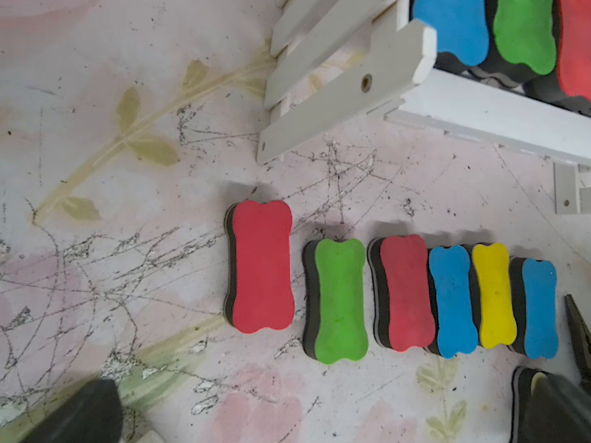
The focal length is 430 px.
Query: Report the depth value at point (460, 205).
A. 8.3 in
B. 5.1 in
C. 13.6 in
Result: C
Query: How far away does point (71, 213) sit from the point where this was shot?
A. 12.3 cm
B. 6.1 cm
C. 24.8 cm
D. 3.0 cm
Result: C
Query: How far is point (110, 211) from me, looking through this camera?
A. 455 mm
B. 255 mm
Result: B
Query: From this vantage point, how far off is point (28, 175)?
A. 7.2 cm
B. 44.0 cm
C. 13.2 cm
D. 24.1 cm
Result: D
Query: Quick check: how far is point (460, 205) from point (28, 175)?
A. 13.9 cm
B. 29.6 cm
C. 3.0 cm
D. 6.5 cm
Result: B
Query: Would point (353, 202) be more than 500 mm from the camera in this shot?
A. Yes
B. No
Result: B
